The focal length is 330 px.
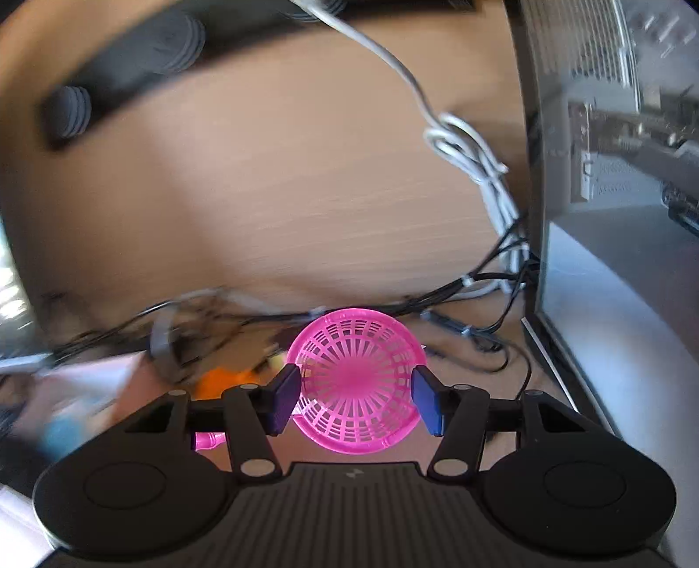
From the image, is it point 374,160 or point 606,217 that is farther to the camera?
point 374,160

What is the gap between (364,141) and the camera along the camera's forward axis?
0.894 ft

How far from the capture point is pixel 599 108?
0.160 m

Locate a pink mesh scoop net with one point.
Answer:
[354, 350]

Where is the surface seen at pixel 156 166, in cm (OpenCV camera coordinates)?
(-20.0, -12.3, 28.2)

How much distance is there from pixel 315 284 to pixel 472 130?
0.711 feet

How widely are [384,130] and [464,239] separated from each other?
0.434 feet

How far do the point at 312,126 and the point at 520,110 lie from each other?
0.635ft

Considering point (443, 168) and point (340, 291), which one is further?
point (340, 291)

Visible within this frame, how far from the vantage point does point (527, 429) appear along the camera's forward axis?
0.212ft

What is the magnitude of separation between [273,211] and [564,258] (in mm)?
260

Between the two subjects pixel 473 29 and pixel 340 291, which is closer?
pixel 473 29

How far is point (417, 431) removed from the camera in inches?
8.50

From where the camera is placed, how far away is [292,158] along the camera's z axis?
0.282 meters

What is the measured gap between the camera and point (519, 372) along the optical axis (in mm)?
239

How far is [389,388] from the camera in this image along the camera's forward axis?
0.128 metres

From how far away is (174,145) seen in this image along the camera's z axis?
0.272 m

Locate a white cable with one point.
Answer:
[473, 156]

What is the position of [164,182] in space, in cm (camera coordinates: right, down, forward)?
(-19.2, -10.7, 29.1)
